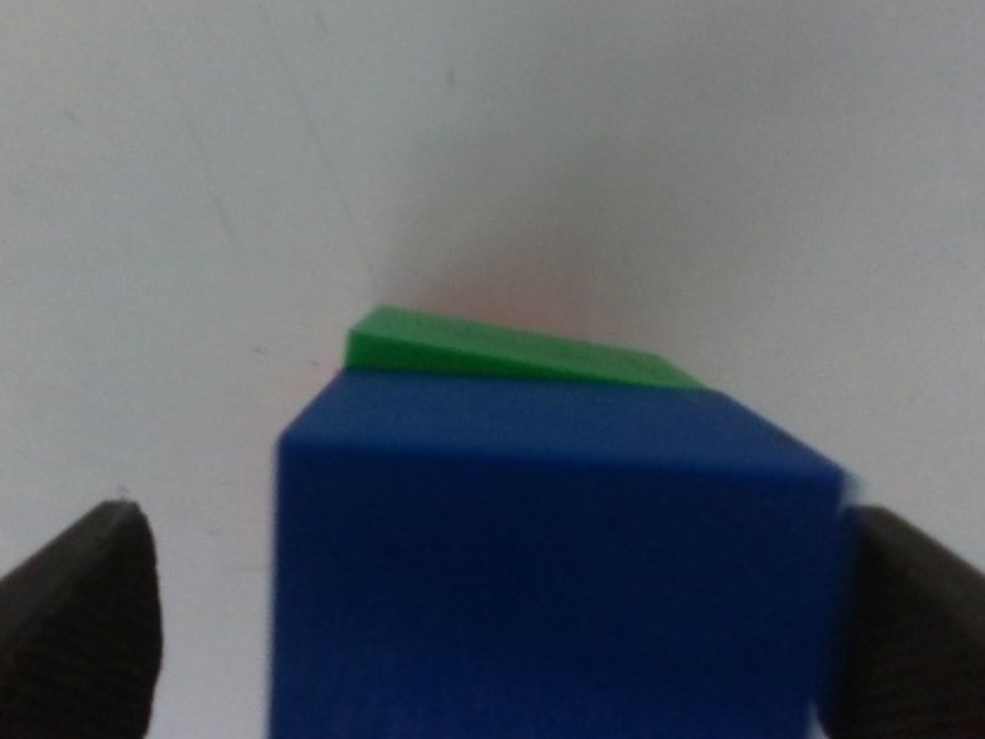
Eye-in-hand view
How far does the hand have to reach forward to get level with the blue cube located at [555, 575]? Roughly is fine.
1 cm
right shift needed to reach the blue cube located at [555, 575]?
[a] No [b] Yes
[b]
